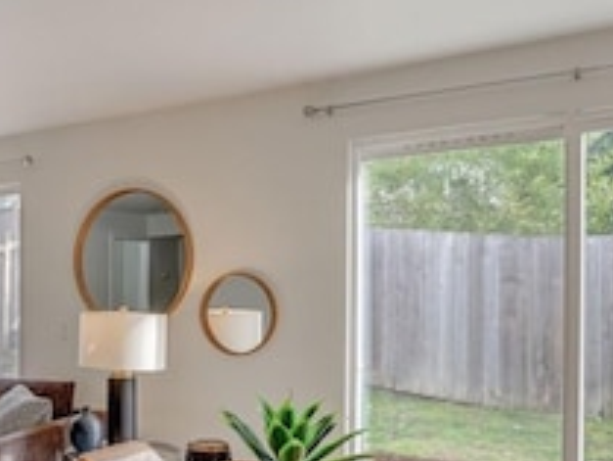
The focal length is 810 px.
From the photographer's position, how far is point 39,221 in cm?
499

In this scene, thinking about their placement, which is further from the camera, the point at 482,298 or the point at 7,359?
the point at 7,359

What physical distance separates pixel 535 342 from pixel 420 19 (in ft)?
4.63

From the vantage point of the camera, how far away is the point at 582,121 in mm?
3727

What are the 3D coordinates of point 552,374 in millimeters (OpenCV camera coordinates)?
(944, 606, 3722)

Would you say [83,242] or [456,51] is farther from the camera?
[83,242]

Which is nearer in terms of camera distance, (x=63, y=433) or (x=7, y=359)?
(x=63, y=433)

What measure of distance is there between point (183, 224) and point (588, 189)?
6.22 feet

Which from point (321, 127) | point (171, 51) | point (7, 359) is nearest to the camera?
point (171, 51)

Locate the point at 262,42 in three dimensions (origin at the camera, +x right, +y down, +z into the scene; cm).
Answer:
(-21, -76, 352)

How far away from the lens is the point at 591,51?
3.70m

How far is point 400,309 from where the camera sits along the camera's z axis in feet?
13.3

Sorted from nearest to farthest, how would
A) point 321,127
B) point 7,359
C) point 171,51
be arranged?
point 171,51, point 321,127, point 7,359

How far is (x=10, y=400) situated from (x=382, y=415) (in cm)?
193

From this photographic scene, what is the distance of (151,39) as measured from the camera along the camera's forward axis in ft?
11.0

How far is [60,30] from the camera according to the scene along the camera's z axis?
3159mm

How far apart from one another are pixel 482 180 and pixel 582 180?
393 mm

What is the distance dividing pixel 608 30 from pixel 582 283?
97 cm

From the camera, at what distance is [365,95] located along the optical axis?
407 cm

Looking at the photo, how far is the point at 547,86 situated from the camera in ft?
12.4

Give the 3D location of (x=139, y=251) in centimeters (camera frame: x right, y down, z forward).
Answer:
(-98, 12, 470)

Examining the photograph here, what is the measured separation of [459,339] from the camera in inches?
155

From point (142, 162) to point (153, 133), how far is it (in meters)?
0.18
